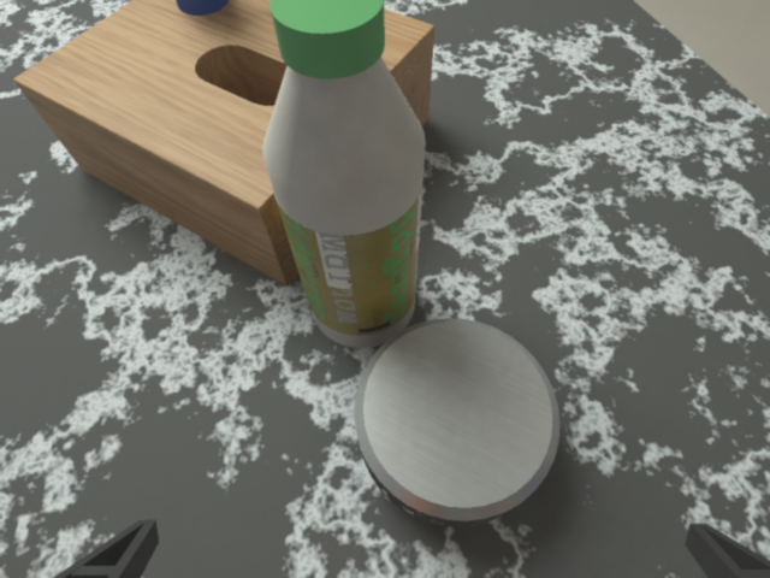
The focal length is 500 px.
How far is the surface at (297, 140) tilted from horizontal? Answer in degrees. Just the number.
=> 65
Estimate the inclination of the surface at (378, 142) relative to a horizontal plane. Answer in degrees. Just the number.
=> 65
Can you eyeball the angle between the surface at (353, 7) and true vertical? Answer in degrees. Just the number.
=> 90
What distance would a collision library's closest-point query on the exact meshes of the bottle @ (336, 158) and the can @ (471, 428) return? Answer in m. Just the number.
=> 0.011
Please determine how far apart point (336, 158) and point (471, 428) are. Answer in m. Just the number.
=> 0.118
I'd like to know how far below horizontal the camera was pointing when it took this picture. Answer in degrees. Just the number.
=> 60
